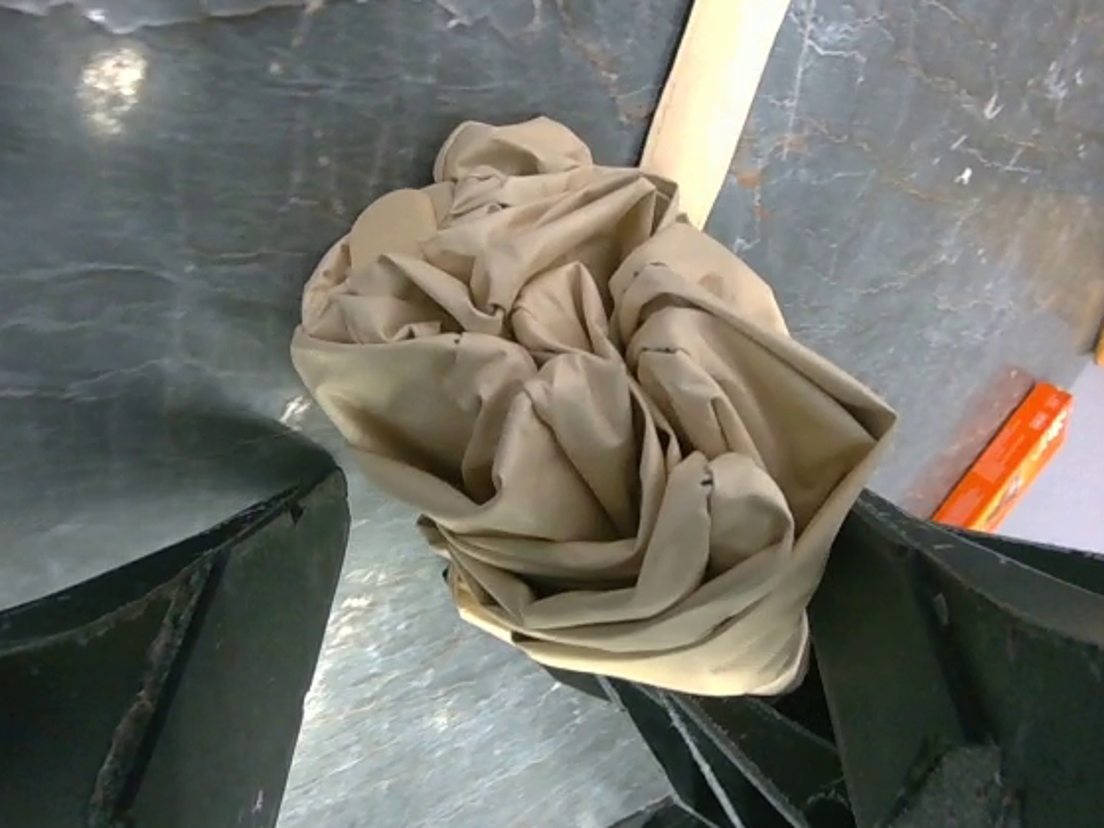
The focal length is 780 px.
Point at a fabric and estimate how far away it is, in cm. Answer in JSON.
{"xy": [544, 360], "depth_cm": 10.9}
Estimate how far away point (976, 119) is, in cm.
25.9
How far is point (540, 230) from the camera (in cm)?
11.4
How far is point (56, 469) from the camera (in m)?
0.113
